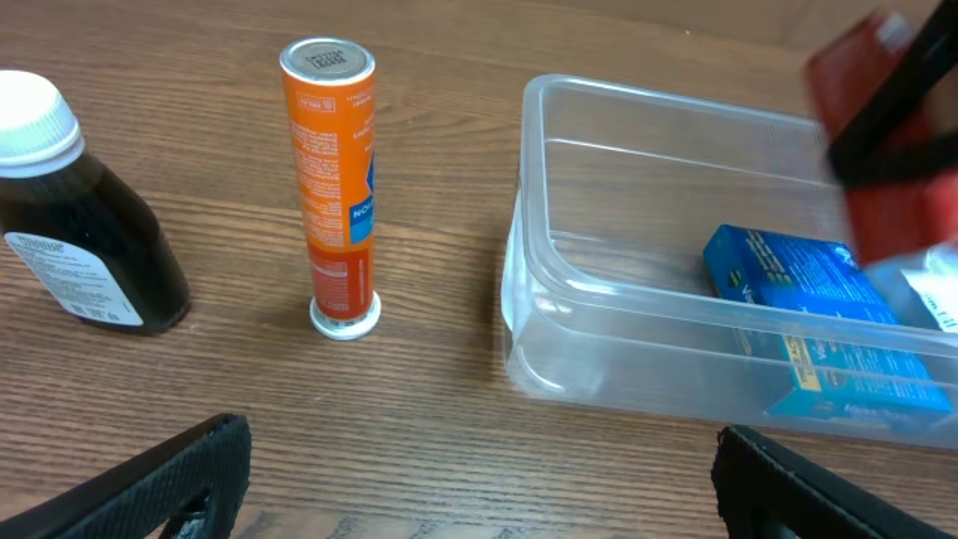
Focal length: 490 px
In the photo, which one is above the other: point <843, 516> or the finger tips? The finger tips appear above point <843, 516> in the photo.
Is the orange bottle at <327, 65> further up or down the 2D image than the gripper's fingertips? The orange bottle at <327, 65> is further up in the 2D image.
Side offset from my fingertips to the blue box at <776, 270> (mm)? 161 mm right, approximately.
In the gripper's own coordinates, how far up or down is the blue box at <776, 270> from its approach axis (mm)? The up/down move of the end effector in its own frame that lines it up with the blue box at <776, 270> is 43 mm down.
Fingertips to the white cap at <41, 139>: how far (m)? That's about 0.164 m.
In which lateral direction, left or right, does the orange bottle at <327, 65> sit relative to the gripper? Left.
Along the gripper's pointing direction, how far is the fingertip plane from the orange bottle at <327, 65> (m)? 0.082 m.
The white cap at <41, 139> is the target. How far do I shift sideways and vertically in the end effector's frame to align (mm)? The sideways and vertical offset from the gripper's axis to the white cap at <41, 139> is 136 mm left and 43 mm up.
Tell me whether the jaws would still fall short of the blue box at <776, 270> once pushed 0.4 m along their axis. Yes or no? no
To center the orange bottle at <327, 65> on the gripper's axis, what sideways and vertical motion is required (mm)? It's 44 mm left and 64 mm up in the gripper's frame.
